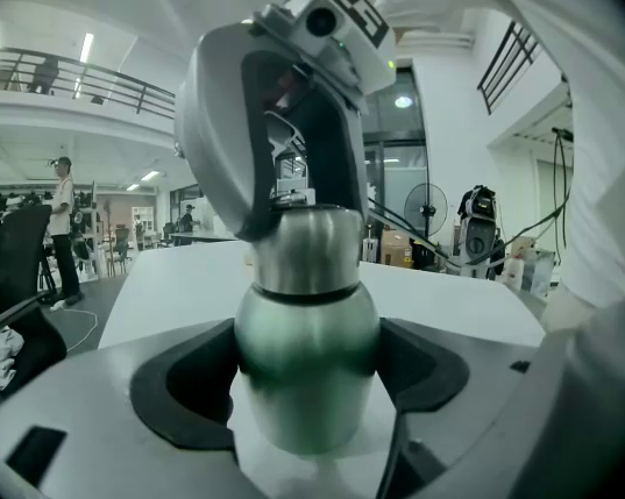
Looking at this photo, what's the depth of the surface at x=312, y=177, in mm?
Approximately 104 mm.
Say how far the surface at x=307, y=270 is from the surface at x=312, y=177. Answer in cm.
Approximately 7 cm.
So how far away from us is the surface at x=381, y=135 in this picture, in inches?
Approximately 121 in.
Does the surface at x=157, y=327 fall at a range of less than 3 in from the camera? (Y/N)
N.
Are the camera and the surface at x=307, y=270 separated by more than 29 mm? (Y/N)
Y.
